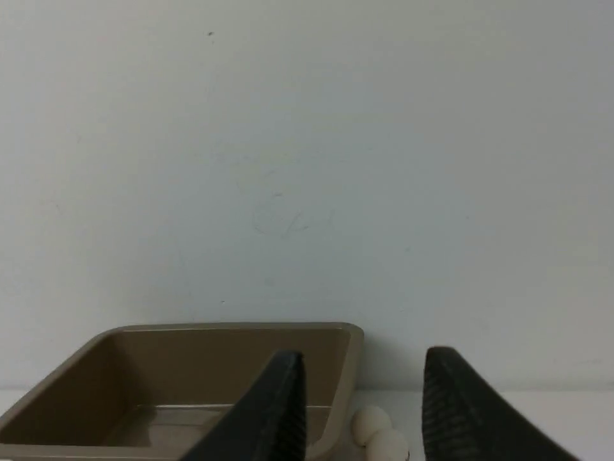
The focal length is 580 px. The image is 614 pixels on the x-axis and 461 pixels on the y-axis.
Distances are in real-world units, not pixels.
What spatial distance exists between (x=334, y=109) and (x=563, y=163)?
0.743 feet

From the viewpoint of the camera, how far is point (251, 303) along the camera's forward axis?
66.1 cm

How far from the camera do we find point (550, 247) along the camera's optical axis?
0.575 metres

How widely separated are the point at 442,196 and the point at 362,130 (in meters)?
0.104

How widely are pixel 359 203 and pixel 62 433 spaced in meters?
0.372

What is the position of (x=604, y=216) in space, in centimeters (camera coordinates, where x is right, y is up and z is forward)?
(29.1, 1.4, 55.5)

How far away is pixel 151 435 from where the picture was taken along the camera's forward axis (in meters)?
0.639

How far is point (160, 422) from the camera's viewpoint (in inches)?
25.94

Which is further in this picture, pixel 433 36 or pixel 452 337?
pixel 452 337

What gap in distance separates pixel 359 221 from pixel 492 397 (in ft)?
1.685

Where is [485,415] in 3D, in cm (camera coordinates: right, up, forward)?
(2.7, -2.8, 8.5)

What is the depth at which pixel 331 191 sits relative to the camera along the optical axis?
23.52 inches

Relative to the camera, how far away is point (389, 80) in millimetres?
549

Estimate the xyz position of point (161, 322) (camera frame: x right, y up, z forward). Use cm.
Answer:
(-17.0, -10.8, 69.3)

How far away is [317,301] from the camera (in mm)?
645

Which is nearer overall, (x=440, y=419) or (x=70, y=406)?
(x=440, y=419)

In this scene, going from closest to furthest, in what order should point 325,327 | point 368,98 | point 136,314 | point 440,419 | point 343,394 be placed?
point 440,419 < point 343,394 < point 368,98 < point 325,327 < point 136,314

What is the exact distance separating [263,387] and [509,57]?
500mm

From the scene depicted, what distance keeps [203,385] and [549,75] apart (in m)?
0.487

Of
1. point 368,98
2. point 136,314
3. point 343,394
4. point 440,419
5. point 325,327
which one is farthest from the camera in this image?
point 136,314

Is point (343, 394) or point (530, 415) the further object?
point (530, 415)

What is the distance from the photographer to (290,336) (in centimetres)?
63.1

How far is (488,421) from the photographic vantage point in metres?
0.083
